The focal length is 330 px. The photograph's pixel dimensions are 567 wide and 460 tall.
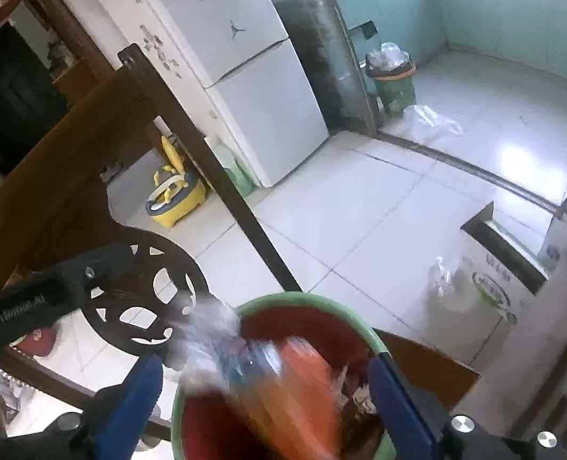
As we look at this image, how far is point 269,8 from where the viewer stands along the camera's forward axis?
120.1 centimetres

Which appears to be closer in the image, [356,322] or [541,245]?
[356,322]

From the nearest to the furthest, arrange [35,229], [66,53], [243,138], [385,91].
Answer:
[35,229]
[243,138]
[385,91]
[66,53]

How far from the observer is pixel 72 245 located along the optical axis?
330 millimetres

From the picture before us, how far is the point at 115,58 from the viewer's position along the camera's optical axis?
4.419 ft

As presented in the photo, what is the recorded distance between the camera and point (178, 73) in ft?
4.196

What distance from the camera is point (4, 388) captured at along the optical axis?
4.242ft

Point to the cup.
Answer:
(205, 335)

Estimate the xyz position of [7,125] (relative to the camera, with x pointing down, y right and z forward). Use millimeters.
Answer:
(-1081, -2485, 2089)

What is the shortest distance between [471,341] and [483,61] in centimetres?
207.4

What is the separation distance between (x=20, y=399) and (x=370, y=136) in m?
2.661

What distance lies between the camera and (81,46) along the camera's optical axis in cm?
122.5

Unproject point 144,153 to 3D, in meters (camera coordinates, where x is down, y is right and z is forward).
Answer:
(-0.710, -1.208, 2.665)

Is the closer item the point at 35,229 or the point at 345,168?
the point at 35,229

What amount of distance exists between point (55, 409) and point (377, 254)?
1787 millimetres

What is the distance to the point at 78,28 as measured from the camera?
1153 millimetres

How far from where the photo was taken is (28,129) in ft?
7.404

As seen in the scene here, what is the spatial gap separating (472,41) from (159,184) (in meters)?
2.484
